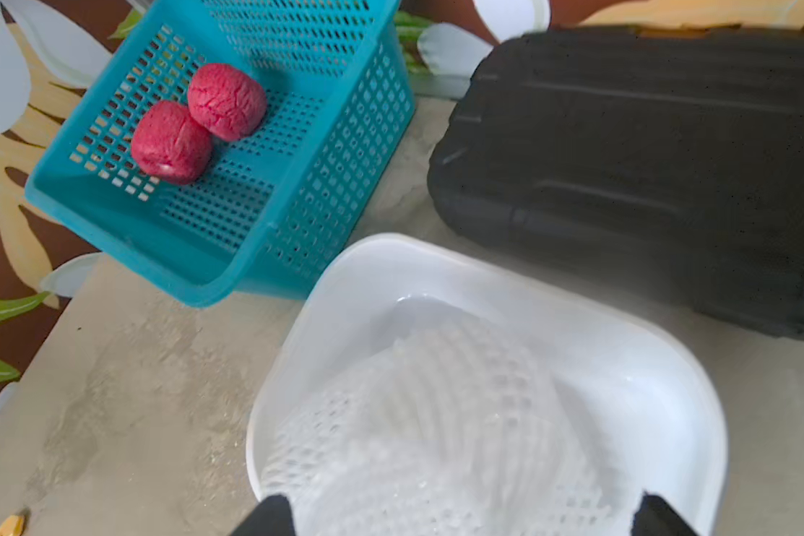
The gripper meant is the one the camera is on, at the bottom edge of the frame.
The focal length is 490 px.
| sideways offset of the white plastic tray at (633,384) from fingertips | 3.7 inches to the right |
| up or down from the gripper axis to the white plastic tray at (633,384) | down |
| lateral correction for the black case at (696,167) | 4.6 inches to the right |
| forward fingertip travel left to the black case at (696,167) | 6.9 inches |
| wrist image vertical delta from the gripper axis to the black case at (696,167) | 0.4 inches up |
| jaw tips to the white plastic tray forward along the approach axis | 5.8 inches |
